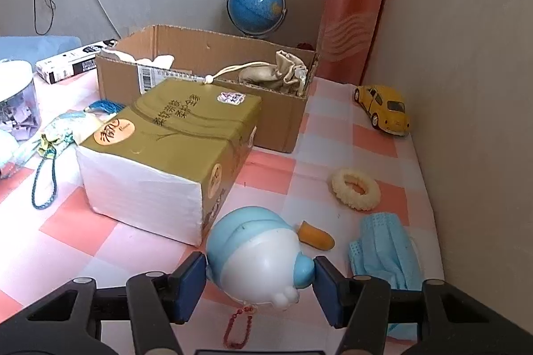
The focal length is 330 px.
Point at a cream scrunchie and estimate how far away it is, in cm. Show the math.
Position in the image: (356, 188)
Endpoints: (331, 175), (379, 204)
Size in the image = √((379 - 331)² + (204 - 175)²) = 56 px
Actual size ≈ 4.9 cm
Depth = focal length × actual size / size in the image = 330 × 4.9 / 56 = 28.9 cm
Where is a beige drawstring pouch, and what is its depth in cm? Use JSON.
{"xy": [272, 75], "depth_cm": 30.2}
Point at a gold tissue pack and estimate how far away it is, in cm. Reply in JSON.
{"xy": [172, 147], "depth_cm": 20.4}
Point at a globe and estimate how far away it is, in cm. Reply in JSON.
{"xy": [254, 7], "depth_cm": 99.2}
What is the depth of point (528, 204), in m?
0.155
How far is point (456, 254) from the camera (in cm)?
22.8
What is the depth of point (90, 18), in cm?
129.2
